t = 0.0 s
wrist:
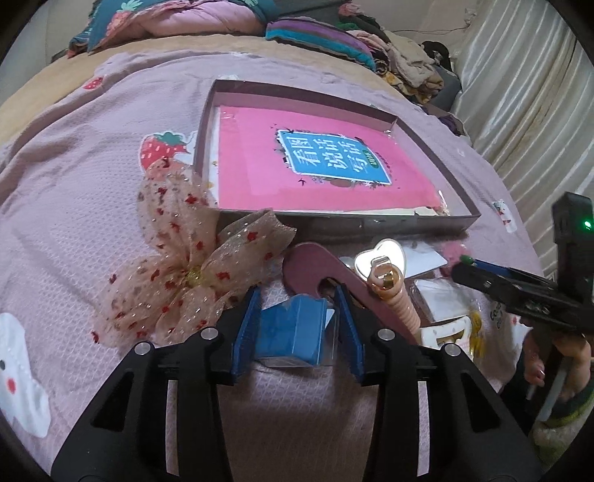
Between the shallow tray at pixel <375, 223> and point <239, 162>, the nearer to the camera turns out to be the shallow tray at pixel <375, 223>.
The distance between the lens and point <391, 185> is twenty-five centimetres.
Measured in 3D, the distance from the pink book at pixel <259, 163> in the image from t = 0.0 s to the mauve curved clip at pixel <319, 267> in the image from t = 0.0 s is twelve centimetres.
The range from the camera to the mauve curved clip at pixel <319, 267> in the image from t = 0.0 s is twelve centimetres.
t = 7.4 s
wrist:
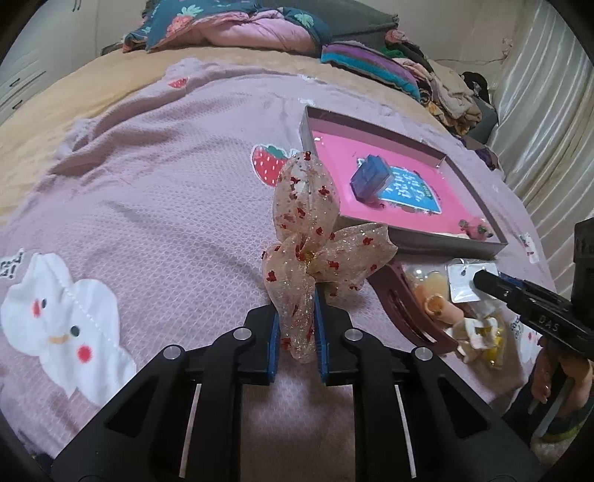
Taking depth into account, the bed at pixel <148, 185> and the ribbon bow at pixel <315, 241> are seventeen centimetres apart.
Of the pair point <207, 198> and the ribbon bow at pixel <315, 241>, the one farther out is point <207, 198>.
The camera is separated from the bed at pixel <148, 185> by eighteen centimetres.
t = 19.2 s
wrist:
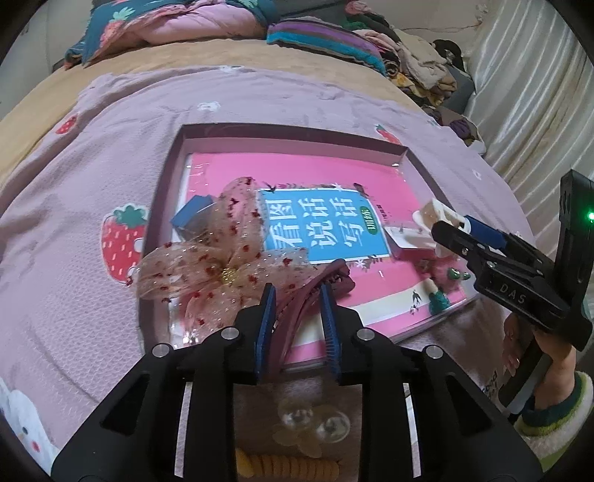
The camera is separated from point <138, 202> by seventeen centimetres.
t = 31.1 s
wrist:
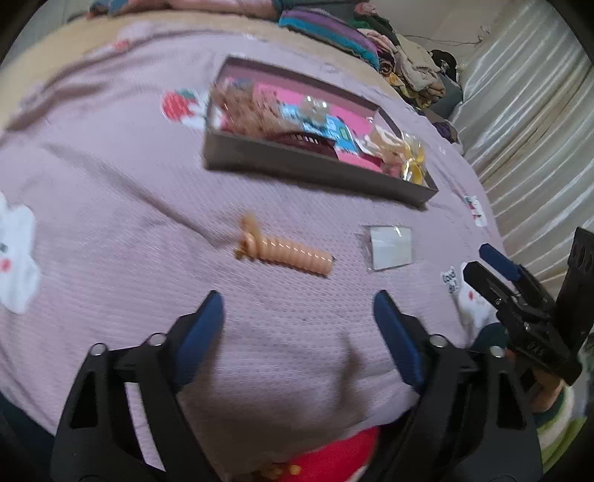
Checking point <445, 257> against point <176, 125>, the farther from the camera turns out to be point <445, 257>.
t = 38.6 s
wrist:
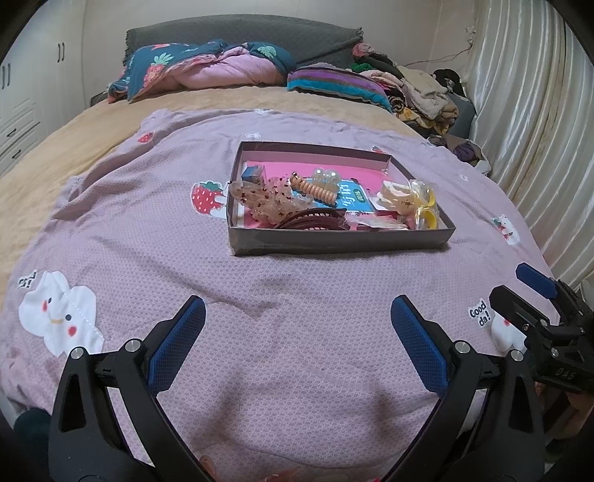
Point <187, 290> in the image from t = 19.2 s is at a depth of twelve centimetres.
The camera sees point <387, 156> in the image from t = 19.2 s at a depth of thirty centimetres.
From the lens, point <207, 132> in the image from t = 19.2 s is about twenty-two centimetres away.
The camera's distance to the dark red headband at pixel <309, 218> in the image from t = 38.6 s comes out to twenty-six centimetres.
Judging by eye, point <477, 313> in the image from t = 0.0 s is sixteen centimetres from the camera.
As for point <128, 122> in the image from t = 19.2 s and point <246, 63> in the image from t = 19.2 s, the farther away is point <246, 63> in the image from t = 19.2 s.
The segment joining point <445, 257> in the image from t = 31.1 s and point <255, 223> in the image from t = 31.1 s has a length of twenty-six centimetres.
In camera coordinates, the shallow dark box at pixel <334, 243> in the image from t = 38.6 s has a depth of twenty-five centimetres.
